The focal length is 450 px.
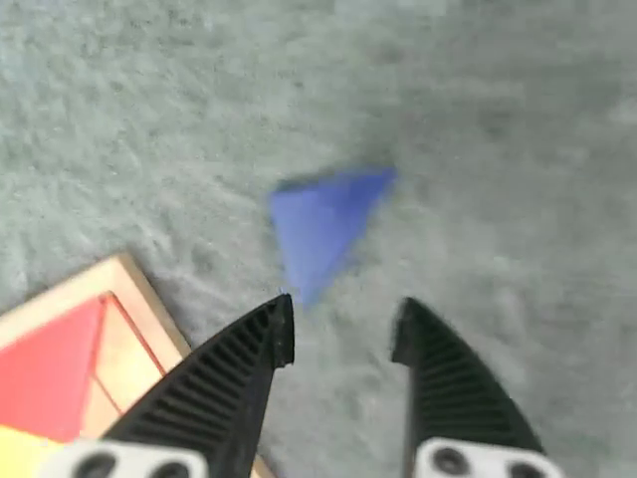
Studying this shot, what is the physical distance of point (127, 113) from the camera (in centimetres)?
16.7

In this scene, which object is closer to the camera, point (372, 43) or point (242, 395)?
point (242, 395)

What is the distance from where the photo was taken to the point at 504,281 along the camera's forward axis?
17.5 cm

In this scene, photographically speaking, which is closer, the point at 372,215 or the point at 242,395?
the point at 242,395

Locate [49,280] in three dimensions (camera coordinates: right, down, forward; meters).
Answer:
(-0.108, 0.019, 0.185)

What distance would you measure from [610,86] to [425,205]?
0.245ft

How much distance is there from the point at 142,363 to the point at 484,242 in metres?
0.143

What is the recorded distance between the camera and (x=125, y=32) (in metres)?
0.161

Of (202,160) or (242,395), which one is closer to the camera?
(242,395)

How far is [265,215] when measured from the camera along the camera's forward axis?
174 mm

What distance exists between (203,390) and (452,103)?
0.127 metres

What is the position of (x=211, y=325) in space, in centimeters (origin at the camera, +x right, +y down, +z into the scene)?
(-4.2, 3.7, 18.5)

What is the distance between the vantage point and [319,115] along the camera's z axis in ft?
0.539

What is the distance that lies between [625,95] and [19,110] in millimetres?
219

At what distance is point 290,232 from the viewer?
175 millimetres

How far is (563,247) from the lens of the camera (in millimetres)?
171

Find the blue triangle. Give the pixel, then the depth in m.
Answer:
(323, 222), 0.173 m

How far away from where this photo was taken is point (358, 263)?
0.176m
